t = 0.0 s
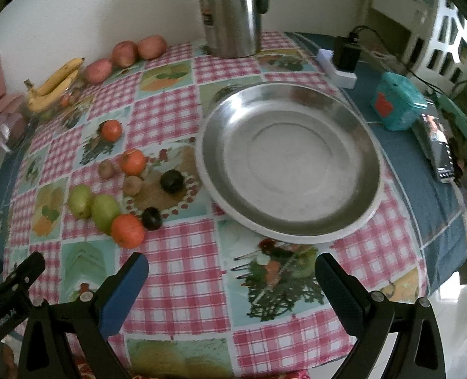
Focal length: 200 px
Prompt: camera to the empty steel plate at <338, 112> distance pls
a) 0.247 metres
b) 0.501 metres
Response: a

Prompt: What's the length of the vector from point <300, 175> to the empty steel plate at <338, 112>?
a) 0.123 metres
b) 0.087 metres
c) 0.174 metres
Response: a

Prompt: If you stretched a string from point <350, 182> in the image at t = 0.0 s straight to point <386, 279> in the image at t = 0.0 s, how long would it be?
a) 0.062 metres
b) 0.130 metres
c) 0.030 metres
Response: b

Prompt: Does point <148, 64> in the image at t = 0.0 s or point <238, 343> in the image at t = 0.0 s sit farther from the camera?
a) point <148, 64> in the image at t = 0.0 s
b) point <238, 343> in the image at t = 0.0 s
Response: a

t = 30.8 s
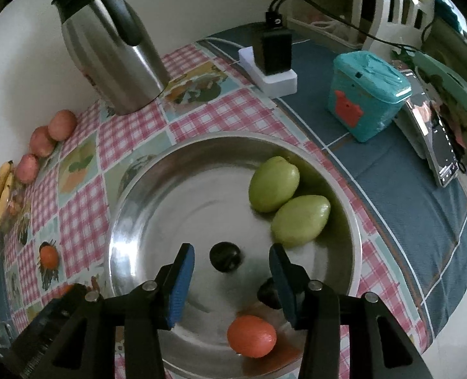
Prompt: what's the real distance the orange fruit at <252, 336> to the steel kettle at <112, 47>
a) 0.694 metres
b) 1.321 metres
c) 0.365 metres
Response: c

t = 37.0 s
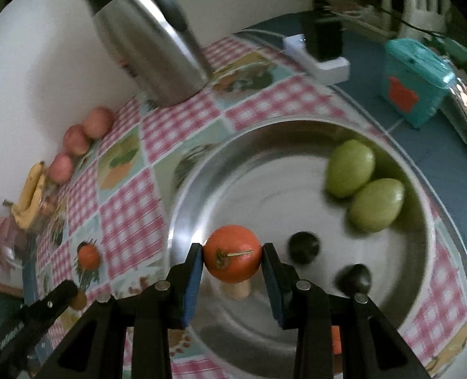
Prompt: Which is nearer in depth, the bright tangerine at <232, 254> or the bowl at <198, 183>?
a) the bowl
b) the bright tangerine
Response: b

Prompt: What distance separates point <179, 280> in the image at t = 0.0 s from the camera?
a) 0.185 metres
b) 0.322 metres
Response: a

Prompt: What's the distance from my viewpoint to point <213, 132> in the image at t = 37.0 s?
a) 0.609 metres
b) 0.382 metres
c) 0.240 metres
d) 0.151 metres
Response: c

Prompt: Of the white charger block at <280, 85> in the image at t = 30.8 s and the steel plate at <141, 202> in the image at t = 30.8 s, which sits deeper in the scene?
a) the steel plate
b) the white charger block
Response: b

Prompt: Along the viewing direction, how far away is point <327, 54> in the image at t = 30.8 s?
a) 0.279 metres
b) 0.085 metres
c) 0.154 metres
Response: a

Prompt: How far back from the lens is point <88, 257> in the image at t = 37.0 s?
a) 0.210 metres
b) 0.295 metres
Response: a

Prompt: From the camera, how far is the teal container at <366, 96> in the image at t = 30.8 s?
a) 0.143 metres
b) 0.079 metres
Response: a

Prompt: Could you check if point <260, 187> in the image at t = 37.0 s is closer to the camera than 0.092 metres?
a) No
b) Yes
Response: a

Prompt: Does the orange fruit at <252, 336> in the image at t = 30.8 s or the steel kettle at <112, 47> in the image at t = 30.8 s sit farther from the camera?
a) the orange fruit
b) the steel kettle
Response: b

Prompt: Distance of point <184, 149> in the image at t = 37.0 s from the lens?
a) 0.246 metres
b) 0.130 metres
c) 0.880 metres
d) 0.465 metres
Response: a

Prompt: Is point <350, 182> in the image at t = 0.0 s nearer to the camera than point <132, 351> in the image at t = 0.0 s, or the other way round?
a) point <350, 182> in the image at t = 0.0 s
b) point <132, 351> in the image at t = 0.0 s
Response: b

